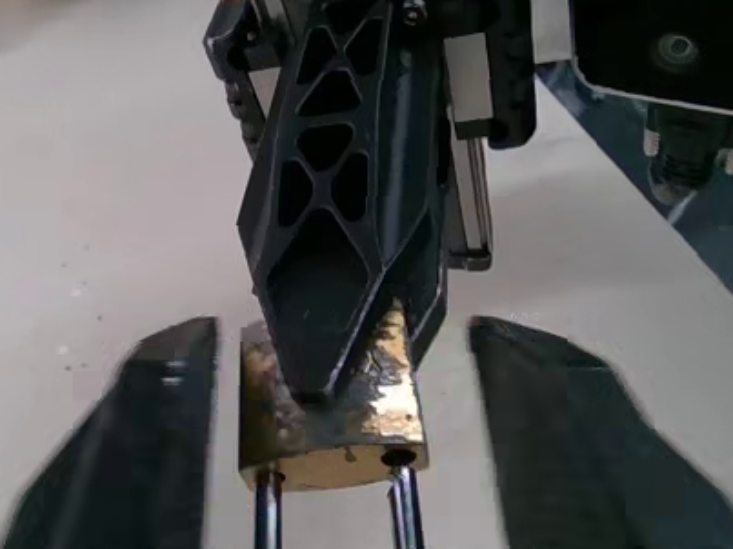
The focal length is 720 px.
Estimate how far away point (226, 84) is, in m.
0.14
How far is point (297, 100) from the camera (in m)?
0.11
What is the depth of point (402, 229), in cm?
9.5
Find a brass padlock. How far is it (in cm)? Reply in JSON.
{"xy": [368, 439], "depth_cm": 8.2}
